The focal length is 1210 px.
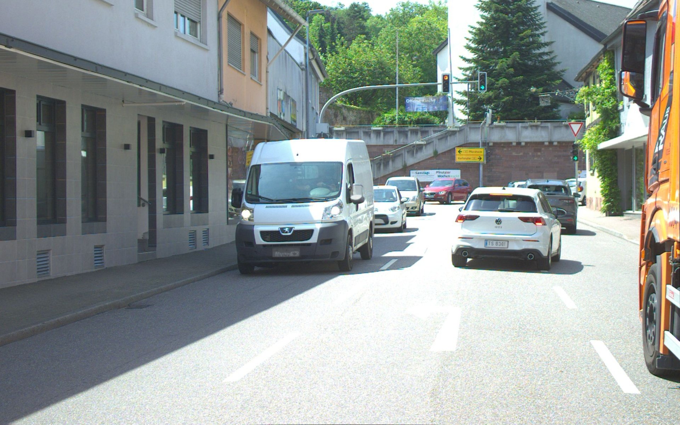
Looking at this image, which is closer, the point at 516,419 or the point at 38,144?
the point at 516,419

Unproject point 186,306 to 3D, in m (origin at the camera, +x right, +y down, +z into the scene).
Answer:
(-2.04, 1.31, 16.31)

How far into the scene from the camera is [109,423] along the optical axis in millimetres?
8100

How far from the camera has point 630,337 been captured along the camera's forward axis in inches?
491

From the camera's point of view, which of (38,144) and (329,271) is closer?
(38,144)

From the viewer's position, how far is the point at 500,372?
9751mm

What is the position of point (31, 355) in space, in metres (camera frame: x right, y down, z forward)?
(-2.97, 1.42, 11.78)

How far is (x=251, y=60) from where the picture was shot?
32635mm

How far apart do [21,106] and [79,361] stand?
7.57 metres

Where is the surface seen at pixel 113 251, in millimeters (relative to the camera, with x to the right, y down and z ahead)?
(-3952, 764, 21419)

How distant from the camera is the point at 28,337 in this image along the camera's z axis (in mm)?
12896

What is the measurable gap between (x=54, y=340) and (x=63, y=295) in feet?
12.3

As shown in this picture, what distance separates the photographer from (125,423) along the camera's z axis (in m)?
7.99

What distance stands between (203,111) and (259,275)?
471 centimetres

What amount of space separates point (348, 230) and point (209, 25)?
8601 mm

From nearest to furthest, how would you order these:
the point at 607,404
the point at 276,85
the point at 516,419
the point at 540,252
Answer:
the point at 516,419
the point at 607,404
the point at 540,252
the point at 276,85

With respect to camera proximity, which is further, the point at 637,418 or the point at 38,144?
the point at 38,144

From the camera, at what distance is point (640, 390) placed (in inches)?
360

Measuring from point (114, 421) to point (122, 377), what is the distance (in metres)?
2.07

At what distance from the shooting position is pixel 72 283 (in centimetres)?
1820

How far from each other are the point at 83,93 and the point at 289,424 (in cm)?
1308

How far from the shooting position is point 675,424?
7.99m

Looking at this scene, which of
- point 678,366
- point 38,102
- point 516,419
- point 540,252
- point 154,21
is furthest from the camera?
point 154,21
